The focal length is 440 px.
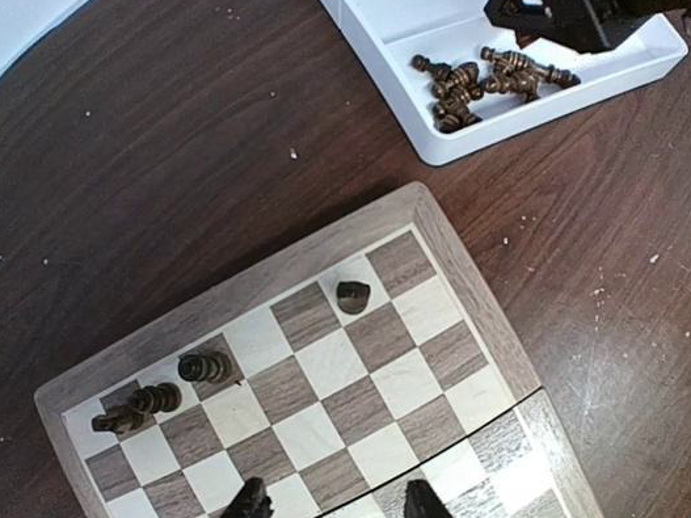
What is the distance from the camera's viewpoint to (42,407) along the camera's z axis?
229 millimetres

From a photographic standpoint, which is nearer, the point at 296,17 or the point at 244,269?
the point at 244,269

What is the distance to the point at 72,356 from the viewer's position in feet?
0.86

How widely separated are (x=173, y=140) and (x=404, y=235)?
178 millimetres

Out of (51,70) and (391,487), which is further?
(51,70)

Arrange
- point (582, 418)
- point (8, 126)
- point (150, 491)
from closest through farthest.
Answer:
1. point (150, 491)
2. point (582, 418)
3. point (8, 126)

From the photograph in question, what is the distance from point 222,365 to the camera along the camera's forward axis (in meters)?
0.23

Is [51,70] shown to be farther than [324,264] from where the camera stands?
Yes

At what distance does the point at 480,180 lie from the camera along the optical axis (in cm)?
28.7

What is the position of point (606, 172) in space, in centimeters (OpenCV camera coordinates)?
(19.6, -6.6, 28.9)

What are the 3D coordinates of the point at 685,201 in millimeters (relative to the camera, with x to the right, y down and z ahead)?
(276, -49, 284)

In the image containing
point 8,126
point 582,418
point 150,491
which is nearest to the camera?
point 150,491

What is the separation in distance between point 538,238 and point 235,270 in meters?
0.20

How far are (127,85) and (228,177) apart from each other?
129 mm

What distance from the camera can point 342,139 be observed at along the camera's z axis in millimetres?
293

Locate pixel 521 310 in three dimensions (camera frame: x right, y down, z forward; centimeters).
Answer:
(11.3, 3.2, 26.7)

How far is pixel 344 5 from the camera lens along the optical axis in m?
0.28

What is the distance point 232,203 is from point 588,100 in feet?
0.90

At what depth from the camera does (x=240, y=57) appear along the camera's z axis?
310 mm

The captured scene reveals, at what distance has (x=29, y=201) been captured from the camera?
28.7 cm

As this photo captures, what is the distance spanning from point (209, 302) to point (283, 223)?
71 millimetres

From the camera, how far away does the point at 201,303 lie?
0.24m

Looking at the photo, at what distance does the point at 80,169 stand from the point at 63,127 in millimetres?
50
